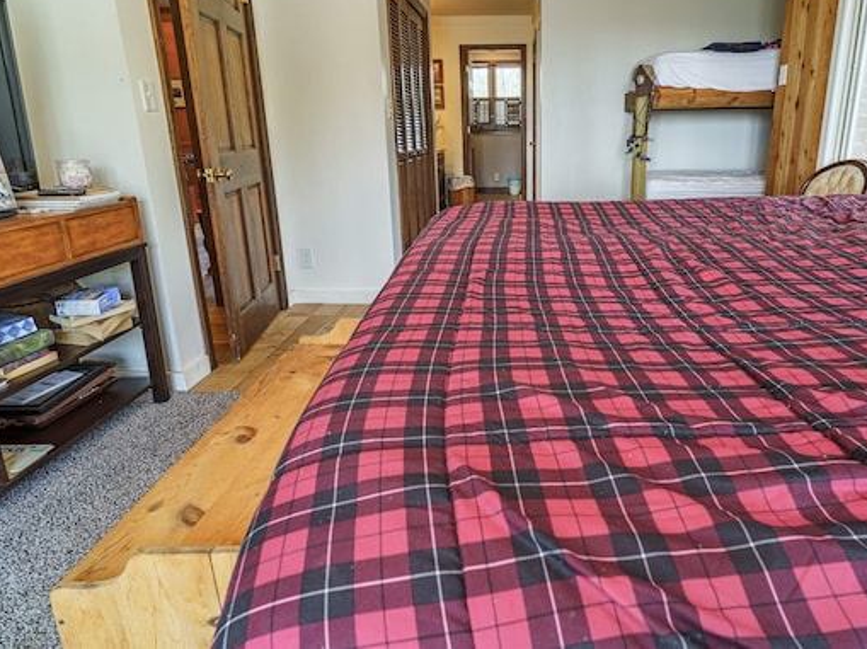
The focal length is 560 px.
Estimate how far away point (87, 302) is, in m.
1.960
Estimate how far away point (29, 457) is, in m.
1.729
